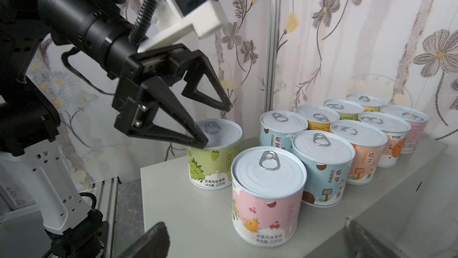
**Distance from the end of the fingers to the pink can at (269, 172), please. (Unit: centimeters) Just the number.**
8.8

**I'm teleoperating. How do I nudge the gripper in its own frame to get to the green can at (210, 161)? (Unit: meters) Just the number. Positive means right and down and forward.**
(-0.052, 0.044, 0.118)

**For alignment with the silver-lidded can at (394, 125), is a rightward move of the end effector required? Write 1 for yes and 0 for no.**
1

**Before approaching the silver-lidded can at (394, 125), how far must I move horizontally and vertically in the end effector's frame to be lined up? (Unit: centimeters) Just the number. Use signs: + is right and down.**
(22.3, 3.8)

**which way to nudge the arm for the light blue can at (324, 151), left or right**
right

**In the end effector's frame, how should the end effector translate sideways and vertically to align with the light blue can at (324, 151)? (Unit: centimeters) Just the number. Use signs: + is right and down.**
(8.5, 3.4)

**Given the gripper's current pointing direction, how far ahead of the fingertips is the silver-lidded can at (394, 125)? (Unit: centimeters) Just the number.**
19.5

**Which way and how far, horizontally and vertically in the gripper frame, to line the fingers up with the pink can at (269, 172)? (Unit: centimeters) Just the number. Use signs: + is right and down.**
(1.6, 3.0)

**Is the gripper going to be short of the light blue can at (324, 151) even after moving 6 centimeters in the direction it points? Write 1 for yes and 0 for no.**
1

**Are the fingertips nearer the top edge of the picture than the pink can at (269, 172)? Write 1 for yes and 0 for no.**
0

